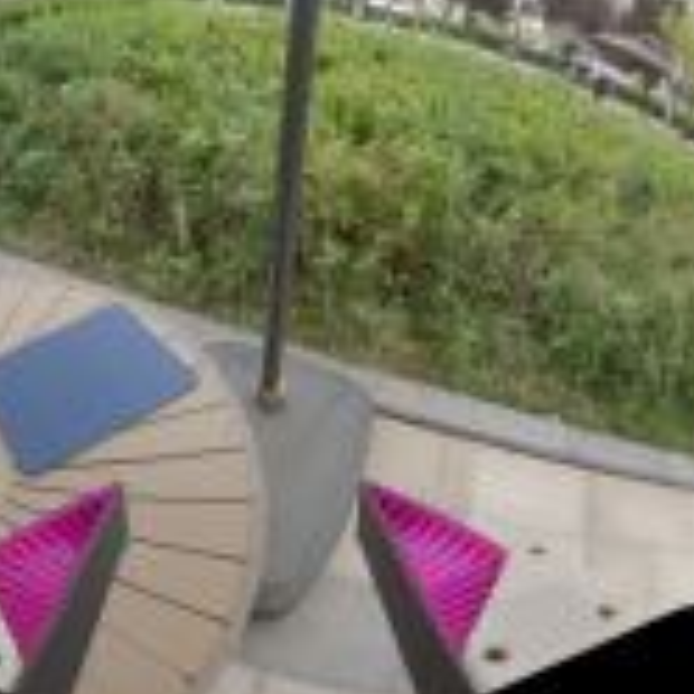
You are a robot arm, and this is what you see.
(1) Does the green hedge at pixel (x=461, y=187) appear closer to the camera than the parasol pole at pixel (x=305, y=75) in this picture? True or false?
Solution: False.
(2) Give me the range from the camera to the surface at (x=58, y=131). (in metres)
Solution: 1.711 metres.
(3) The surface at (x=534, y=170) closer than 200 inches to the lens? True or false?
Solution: True.
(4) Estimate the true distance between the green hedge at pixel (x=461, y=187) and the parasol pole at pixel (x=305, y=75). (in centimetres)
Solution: 95.4 centimetres.
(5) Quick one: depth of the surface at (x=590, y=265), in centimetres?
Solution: 164.4 centimetres.
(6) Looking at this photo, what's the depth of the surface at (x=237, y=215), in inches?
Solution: 64.8 inches.
